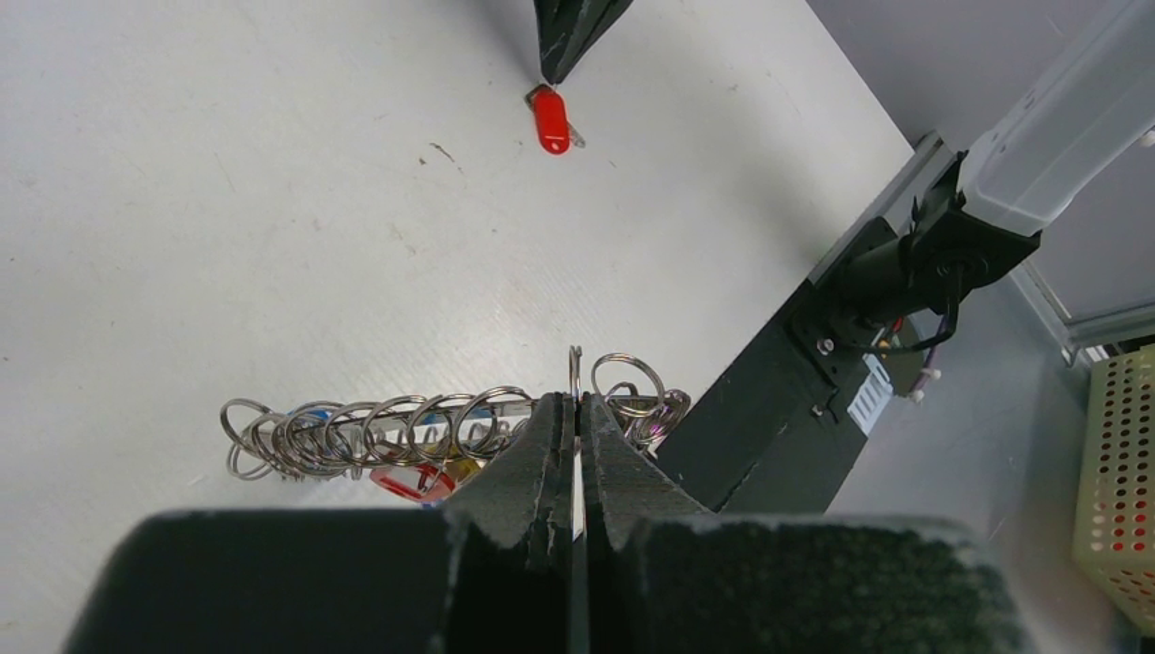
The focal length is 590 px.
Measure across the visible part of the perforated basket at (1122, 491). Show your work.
True size ~ 27.2 cm
Edge pixels: (1113, 357), (1113, 601)
Size in pixels = 601 - 357 = 244 px
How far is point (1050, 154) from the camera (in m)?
0.341
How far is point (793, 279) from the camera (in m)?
0.499
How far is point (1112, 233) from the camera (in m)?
0.628
